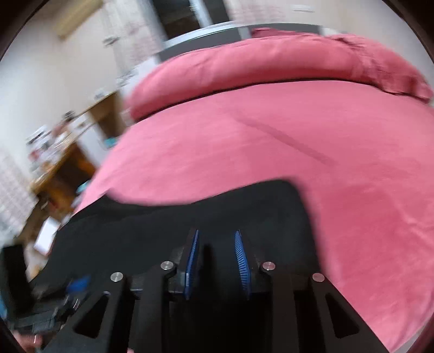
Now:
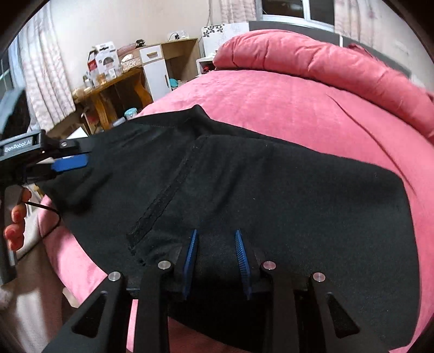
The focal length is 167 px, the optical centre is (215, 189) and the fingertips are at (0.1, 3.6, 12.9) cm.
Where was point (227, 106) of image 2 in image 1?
[135, 172]
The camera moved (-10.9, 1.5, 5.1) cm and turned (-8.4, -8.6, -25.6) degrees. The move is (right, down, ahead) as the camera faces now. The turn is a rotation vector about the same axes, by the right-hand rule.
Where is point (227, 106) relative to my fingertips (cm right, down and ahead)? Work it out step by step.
Match in image 1: (135, 172)
Lens distortion: too large to triangulate
Depth ≈ 29.7 cm
Right of the camera ≈ 2.3 cm
Down from the camera ≈ -16.3 cm
From the fingertips = (right, down, depth) - fingertips = (2.3, -16.3, 29.7) - (0.1, 3.6, 12.9) = (2.2, -19.9, 16.8) cm
If I closed now, would that point be between the fingertips? no
